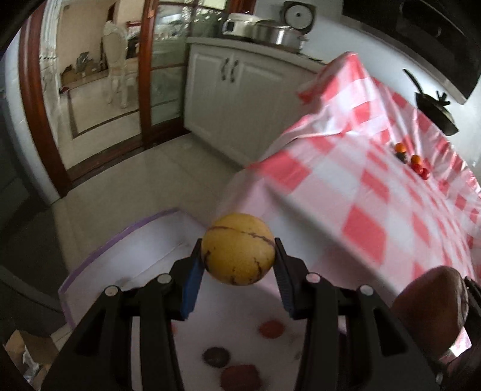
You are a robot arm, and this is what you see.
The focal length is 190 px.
Query: If a spotlight crossed the photo starting at the left edge, would it light the white box near (120, 256) after or before lighting the centre?
Result: before
Query: Is a left pan the correct fix for the white box near (120, 256) being off-centre?
Result: yes
